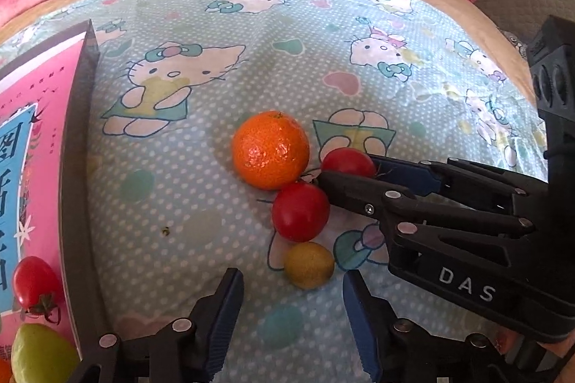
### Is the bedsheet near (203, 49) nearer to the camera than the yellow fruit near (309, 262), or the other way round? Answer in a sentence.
Between the yellow fruit near (309, 262) and the bedsheet near (203, 49), the lens is nearest to the yellow fruit.

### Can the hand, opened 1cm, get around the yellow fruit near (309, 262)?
nope

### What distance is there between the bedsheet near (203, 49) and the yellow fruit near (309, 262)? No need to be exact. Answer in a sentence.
The distance separating the bedsheet near (203, 49) and the yellow fruit near (309, 262) is roughly 19cm.

